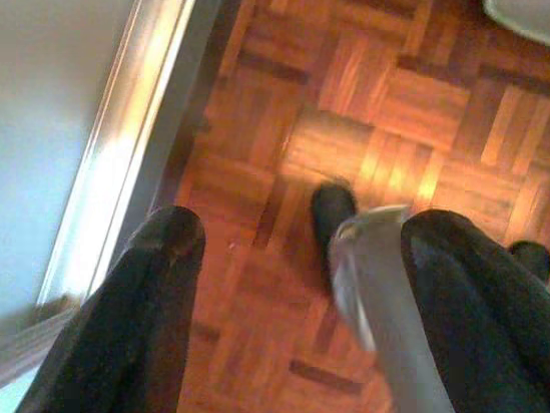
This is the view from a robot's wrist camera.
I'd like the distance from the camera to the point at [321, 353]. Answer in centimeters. Around 65.1 centimeters.
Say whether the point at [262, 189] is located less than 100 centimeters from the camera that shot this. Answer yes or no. Yes.
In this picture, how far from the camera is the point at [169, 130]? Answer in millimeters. Its depth is about 584 millimeters.
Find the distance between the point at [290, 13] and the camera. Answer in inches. That's 24.7 inches.
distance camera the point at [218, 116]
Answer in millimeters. About 638 millimeters from the camera.
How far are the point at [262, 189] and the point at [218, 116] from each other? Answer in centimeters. That's roughly 13.3 centimeters.
